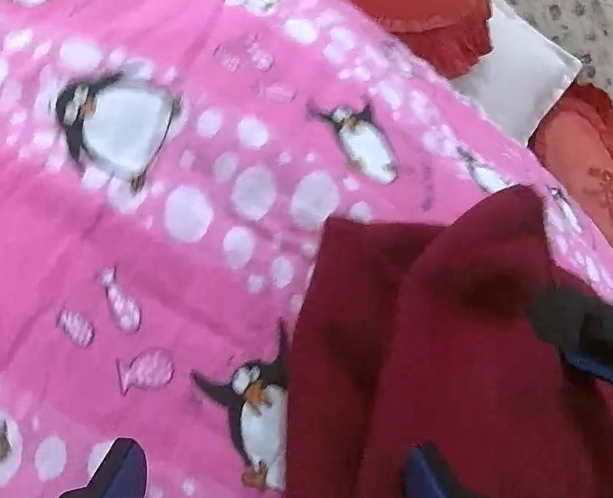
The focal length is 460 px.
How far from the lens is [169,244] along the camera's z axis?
162 mm

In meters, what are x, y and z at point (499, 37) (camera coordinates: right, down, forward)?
(0.298, -0.340, 0.627)

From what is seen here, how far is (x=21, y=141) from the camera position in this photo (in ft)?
0.486

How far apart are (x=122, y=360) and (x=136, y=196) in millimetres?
61

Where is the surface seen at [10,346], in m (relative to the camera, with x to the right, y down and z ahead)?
(-0.088, 0.026, 0.116)

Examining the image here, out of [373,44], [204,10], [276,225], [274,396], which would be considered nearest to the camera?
[274,396]

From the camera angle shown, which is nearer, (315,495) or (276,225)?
(315,495)

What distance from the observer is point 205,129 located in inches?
7.09

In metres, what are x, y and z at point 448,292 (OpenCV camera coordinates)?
(0.054, 0.015, 0.170)

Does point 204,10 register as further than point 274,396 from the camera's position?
Yes

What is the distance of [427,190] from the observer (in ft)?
0.743

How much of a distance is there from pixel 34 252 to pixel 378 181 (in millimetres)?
145

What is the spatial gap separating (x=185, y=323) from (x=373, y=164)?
0.114 metres

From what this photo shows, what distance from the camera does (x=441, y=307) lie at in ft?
0.550

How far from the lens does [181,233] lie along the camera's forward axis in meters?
0.165

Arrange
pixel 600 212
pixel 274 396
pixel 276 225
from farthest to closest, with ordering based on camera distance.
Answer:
1. pixel 600 212
2. pixel 276 225
3. pixel 274 396

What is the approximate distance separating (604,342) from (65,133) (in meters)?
0.200

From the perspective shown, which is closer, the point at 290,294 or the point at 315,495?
the point at 315,495

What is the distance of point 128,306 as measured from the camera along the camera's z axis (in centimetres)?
14.6

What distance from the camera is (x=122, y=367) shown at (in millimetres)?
135

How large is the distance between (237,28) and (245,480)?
0.203 meters

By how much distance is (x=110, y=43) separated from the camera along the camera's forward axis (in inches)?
6.93

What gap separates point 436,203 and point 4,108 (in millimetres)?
199
